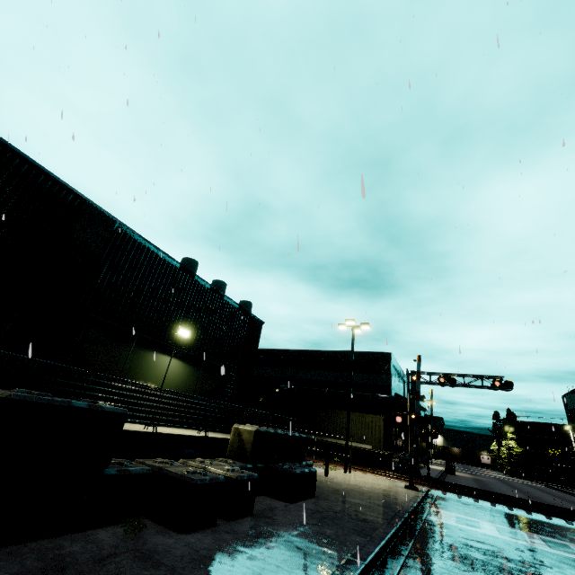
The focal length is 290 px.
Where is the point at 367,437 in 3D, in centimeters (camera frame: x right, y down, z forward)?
(681, 1267, 2434)

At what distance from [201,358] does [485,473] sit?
76.1 m

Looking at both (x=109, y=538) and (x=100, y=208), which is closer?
(x=109, y=538)

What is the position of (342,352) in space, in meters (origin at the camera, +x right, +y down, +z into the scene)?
(6.42, 7.57, 33.41)

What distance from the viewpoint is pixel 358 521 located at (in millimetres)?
7906

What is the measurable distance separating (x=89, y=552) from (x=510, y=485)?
51548 millimetres

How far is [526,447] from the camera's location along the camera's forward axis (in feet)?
220

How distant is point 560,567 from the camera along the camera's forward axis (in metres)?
7.93

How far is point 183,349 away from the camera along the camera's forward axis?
10.2 metres

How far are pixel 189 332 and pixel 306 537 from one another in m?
6.73

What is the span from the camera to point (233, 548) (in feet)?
16.3

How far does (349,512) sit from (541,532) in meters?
10.0

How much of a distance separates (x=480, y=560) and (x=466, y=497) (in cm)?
1273

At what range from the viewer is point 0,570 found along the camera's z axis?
11.0ft

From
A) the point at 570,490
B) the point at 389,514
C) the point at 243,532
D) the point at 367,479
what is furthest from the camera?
the point at 570,490

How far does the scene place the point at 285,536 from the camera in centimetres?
590

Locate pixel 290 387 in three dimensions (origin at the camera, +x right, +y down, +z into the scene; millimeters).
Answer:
(361, 11488, 32969)

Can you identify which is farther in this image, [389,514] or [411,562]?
[389,514]

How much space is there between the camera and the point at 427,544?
7.95 m

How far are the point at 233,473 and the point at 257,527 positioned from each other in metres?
1.20

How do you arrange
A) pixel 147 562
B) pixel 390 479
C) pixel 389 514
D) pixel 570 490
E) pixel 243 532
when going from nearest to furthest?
pixel 147 562 < pixel 243 532 < pixel 389 514 < pixel 390 479 < pixel 570 490

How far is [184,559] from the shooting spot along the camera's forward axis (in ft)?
14.2

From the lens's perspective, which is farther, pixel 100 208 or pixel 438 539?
pixel 438 539
